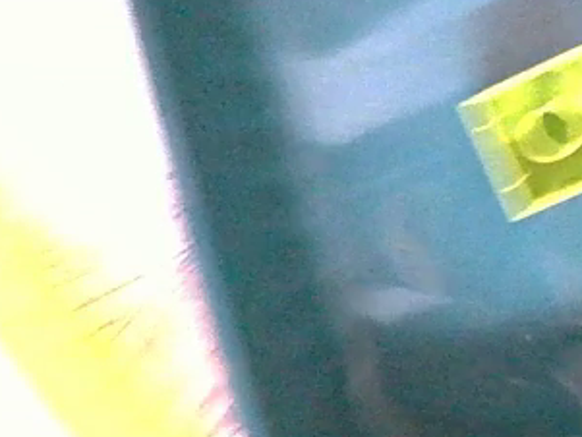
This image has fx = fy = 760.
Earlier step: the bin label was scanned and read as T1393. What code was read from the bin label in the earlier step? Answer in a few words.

T1393

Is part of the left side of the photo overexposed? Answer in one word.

Yes

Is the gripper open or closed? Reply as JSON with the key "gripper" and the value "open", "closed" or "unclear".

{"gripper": "unclear"}

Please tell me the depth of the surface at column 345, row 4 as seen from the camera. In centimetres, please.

Approximately 20.9 cm.

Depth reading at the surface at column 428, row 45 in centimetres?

Approximately 20.4 cm.

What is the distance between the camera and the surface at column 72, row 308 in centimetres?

Approximately 25.0 cm.

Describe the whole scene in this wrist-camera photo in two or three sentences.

A blurry close-up shows a dark blue-teal surface with soft, pale reflections on it. A lime green toy brick, cut off by the frame, lies at the right. The left side is a very bright, overexposed area of white and yellow, with a few thin dark streaks.

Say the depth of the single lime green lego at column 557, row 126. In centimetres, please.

Approximately 19.7 cm.

